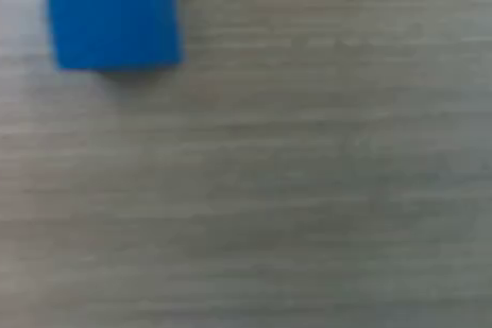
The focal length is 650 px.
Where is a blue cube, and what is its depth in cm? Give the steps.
Position in the image: (99, 34)
Edges: (52, 35), (179, 35)
Apparent size = 179 - 52 = 127 px
True size ~ 2.9 cm
Depth = focal length * true size / apparent size = 650 * 2.9 / 127 = 14.8 cm
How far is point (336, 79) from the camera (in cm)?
18.0
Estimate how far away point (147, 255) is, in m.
0.19
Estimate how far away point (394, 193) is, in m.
0.19
